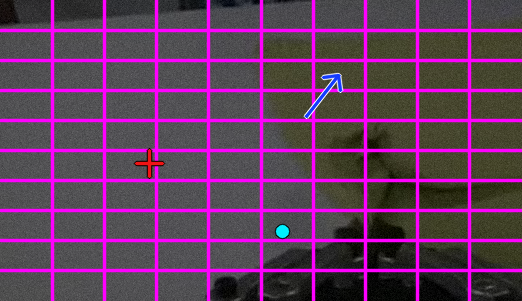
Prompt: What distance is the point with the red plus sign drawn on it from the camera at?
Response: About 29.5cm.

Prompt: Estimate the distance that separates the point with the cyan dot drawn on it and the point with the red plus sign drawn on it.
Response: About 9.9cm.

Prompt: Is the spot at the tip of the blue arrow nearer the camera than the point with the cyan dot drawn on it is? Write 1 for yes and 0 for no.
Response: 0

